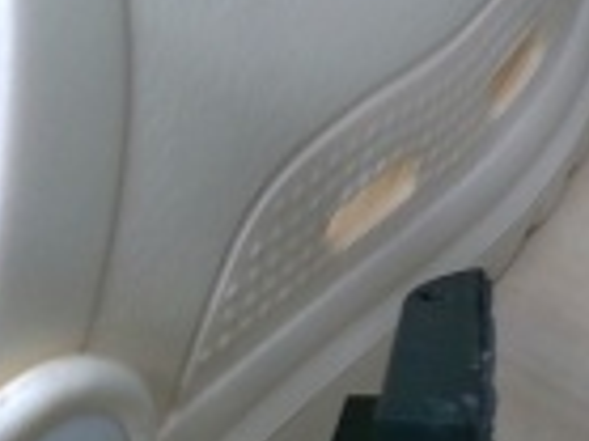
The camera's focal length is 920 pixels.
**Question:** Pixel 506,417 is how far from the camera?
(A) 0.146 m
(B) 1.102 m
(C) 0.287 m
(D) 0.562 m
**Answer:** A

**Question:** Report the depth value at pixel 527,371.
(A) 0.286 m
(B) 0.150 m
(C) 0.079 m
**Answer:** B

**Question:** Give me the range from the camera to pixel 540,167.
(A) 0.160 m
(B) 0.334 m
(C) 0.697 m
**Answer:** A

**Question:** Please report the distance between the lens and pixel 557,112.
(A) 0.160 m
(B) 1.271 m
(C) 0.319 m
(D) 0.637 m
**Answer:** A

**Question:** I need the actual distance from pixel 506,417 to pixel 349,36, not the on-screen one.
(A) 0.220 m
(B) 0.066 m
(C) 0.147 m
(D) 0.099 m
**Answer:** B

